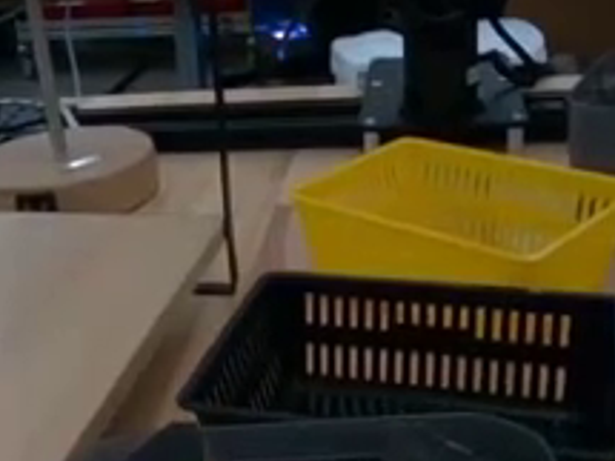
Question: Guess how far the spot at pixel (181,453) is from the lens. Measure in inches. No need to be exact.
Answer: 4

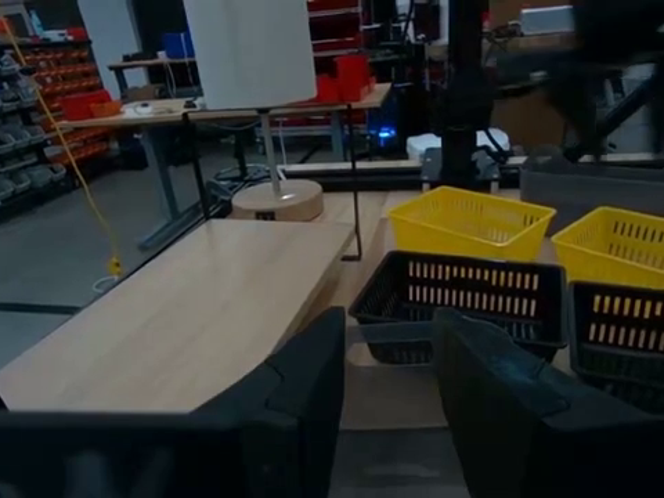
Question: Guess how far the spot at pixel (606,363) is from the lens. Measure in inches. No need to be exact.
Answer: 13

